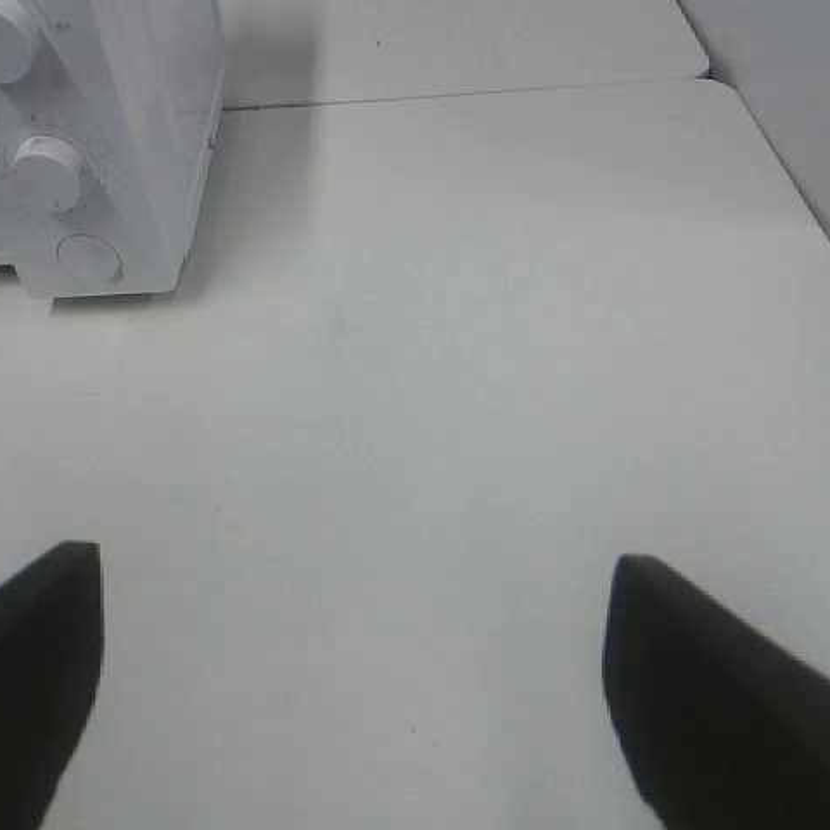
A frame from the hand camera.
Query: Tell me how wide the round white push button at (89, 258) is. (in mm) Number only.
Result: 36
